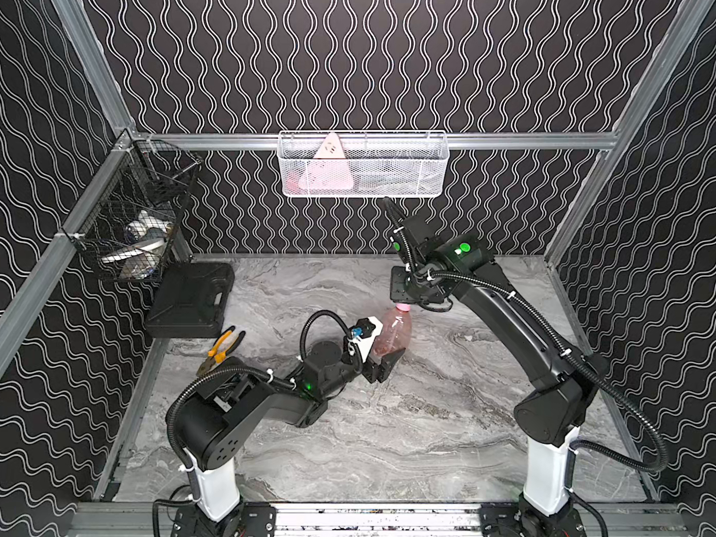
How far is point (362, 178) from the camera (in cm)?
97.7
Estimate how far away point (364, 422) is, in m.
0.90
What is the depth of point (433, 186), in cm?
93.1
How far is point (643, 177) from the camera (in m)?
0.89
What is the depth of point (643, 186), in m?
0.89
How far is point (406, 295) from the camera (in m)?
0.72
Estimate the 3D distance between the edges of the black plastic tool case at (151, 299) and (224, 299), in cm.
19.1
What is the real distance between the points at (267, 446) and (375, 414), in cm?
25.6
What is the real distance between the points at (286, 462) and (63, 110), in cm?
84.2
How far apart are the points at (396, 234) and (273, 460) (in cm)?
56.9
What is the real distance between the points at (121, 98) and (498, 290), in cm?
92.1
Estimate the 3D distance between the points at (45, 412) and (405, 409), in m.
0.72
